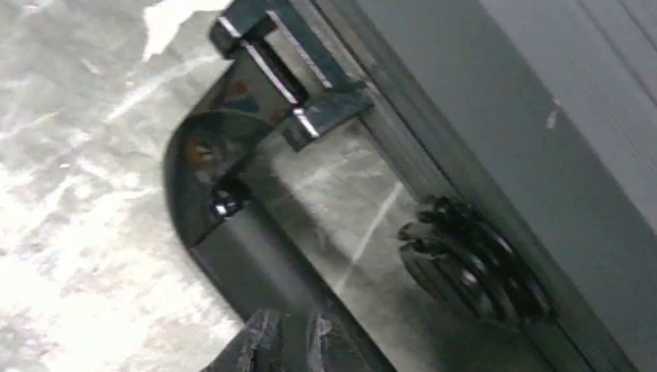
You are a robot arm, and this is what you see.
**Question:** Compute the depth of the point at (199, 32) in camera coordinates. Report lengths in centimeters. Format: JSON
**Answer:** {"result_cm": 19.5}

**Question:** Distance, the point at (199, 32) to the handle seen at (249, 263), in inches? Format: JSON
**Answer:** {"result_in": 2.7}

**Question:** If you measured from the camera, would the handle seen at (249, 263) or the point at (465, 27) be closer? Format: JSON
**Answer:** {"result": "point at (465, 27)"}

